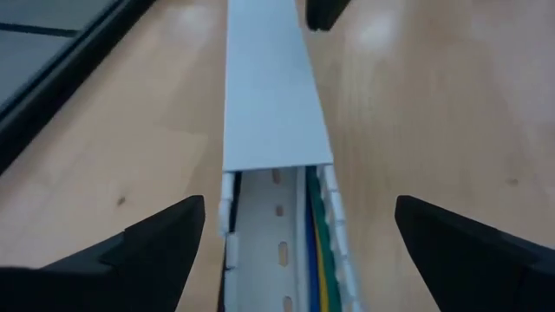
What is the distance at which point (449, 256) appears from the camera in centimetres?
7.9

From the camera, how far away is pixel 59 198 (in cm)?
17.3

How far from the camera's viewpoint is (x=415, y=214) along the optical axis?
95 millimetres

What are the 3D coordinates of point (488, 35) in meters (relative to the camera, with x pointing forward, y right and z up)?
(0.261, 0.196, 0.116)

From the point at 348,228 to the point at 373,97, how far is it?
0.110 metres

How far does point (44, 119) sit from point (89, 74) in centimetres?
5.5

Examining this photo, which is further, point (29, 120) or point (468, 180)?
point (29, 120)

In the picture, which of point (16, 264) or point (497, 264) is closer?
point (497, 264)

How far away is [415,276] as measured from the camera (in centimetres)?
14.3

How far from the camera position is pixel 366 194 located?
17.0 centimetres

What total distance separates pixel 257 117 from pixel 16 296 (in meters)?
0.111

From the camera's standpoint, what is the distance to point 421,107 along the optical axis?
21.0 centimetres

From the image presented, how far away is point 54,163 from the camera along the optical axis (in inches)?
7.42

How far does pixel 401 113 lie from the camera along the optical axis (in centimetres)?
20.7

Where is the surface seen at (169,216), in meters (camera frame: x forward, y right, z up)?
(0.084, -0.033, -0.017)

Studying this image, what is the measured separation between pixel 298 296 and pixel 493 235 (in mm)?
95

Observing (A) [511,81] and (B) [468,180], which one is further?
(A) [511,81]
